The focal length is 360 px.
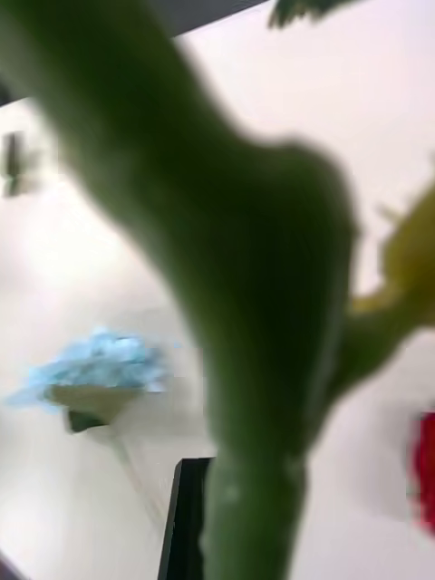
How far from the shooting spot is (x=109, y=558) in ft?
1.33

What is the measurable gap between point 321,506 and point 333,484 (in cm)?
2.1

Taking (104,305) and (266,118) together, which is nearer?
(266,118)

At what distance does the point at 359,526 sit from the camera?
270 mm

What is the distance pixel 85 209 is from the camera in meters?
0.49

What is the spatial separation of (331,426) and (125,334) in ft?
0.82

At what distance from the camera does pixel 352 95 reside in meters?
0.30

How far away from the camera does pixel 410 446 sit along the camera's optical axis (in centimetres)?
25.7

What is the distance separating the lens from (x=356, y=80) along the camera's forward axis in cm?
30.4

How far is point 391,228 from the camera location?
10.95 inches

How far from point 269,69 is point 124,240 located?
24.6cm

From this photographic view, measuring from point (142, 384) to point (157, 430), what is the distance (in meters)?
0.07

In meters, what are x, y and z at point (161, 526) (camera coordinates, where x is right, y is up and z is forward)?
(-0.053, -0.246, 0.370)

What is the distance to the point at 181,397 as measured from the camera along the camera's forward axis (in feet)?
1.22

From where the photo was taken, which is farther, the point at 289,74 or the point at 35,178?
the point at 35,178

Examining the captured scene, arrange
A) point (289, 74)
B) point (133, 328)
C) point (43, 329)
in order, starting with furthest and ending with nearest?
point (43, 329) > point (133, 328) > point (289, 74)

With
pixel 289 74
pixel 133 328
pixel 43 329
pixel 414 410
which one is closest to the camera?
pixel 414 410

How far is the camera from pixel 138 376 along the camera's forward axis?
0.35 metres

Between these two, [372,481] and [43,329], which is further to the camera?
[43,329]

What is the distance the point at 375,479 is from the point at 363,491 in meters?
0.01

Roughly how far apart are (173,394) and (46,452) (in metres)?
0.24

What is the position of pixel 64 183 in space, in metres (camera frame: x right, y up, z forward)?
(-0.219, 0.159, 0.523)

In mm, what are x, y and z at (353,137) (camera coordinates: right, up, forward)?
(120, 131, 301)
